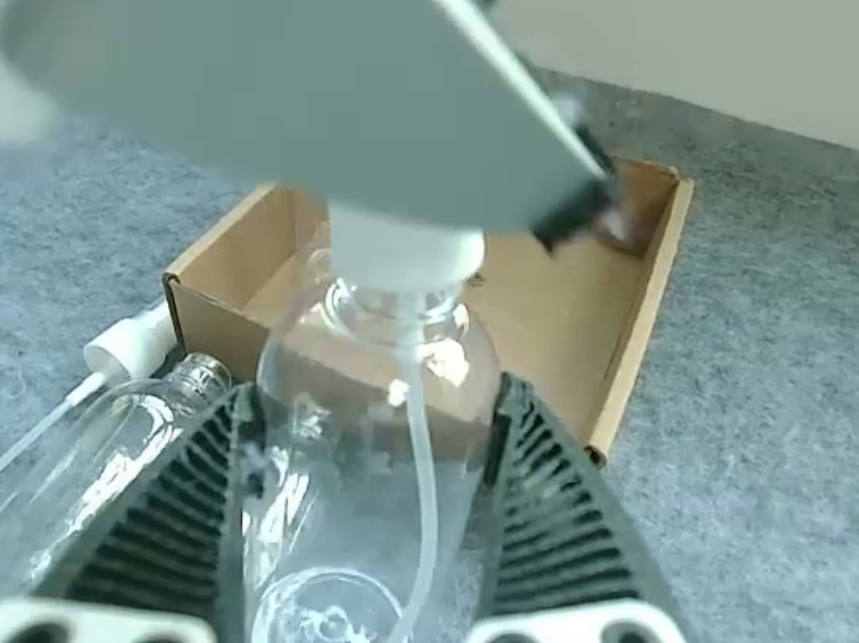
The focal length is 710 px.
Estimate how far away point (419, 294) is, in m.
0.102
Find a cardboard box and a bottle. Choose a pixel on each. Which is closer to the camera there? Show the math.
Cardboard box: pixel (568, 313), depth ~ 29.3 cm
Bottle: pixel (359, 513), depth ~ 12.0 cm
Compare the depths: 12.0 < 29.3
Closer to the camera: bottle
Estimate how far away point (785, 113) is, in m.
0.413
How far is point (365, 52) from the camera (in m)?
0.067
